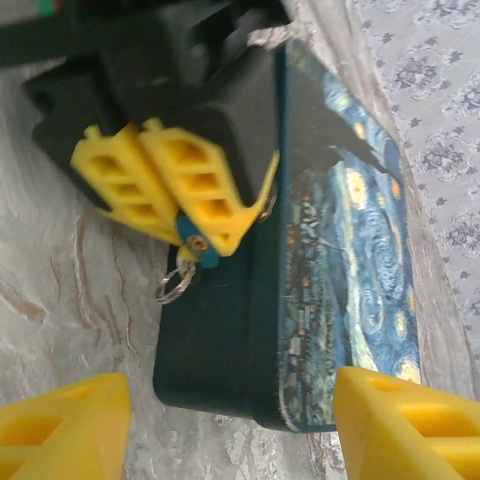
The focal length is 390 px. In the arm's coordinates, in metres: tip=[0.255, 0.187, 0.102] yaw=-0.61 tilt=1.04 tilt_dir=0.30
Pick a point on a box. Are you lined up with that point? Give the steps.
Box: pixel (206, 340)
Where the gripper would land if it went straight down: (67, 381)
Gap right in the image ≈ 0.039 m
Gap up in the image ≈ 0.015 m
Image right, in the arm's axes = (cos(yaw), sin(yaw)) = (cos(-0.61), sin(-0.61)) = (0.820, -0.573)
Image up, in the arm's axes = (-sin(yaw), cos(yaw)) = (0.573, 0.820)
Move = gap right * image right + gap up * image up = 0.039 * (0.820, -0.573) + 0.015 * (0.573, 0.820) = (0.041, -0.010) m
Target = tip + move = (0.255, 0.187) + (0.041, -0.010) = (0.296, 0.177) m
Distance to move = sqrt(0.041^2 + (-0.010)^2) = 0.042 m
Lined up (within 0.02 m)? 0.042 >= 0.02, so no
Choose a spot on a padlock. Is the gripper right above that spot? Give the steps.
Padlock: pixel (198, 254)
Where the gripper would land if it went straight down: (67, 381)
Gap right in the image ≈ 0.021 m
Gap up in the image ≈ 0.044 m
Image right, in the arm's axes = (cos(yaw), sin(yaw)) = (cos(-0.61), sin(-0.61)) = (0.820, -0.573)
Image up, in the arm's axes = (-sin(yaw), cos(yaw)) = (0.573, 0.820)
Move = gap right * image right + gap up * image up = 0.021 * (0.820, -0.573) + 0.044 * (0.573, 0.820) = (0.042, 0.024) m
Target = tip + move = (0.255, 0.187) + (0.042, 0.024) = (0.297, 0.211) m
Distance to move = sqrt(0.042^2 + 0.024^2) = 0.048 m
Lined up (within 0.02 m)? 0.048 >= 0.02, so no
